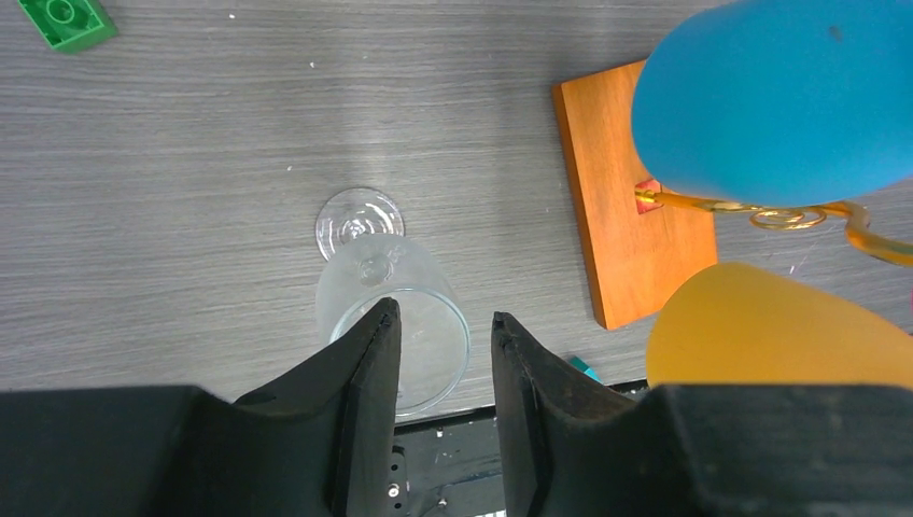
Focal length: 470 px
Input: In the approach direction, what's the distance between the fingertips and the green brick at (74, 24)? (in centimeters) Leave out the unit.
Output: 20
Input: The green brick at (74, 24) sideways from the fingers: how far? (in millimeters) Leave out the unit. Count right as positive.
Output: -218
